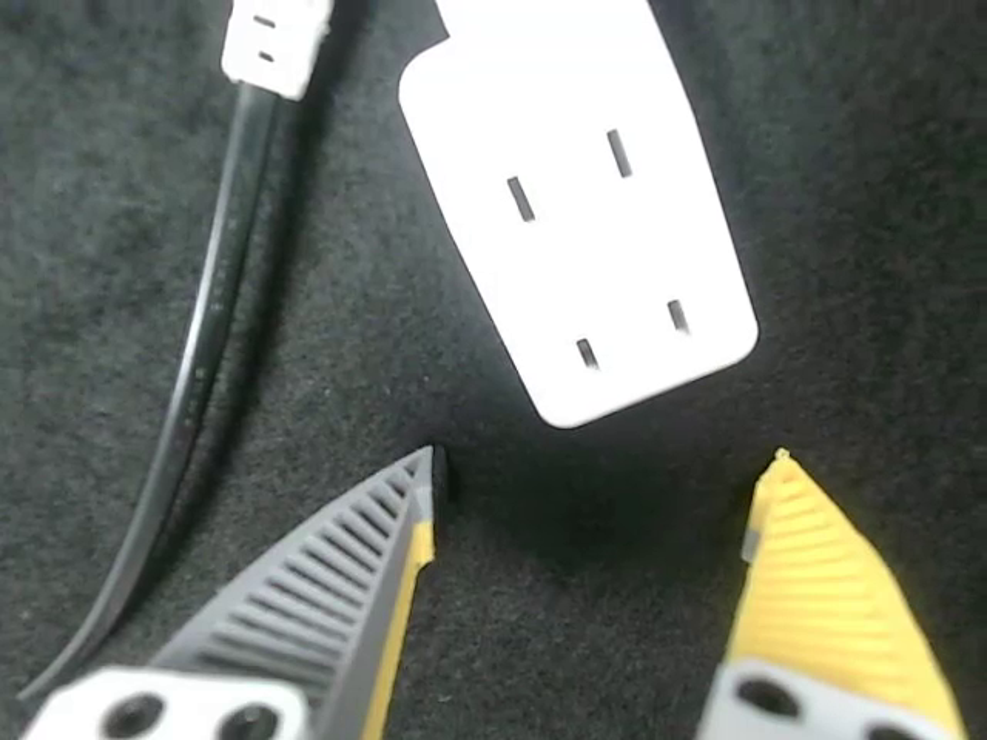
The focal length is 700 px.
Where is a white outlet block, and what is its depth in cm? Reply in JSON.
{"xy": [579, 201], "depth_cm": 8.0}
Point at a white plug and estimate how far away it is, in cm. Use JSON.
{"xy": [275, 34], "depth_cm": 8.2}
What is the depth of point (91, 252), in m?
0.102
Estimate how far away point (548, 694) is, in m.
0.135
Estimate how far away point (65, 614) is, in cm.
12.8
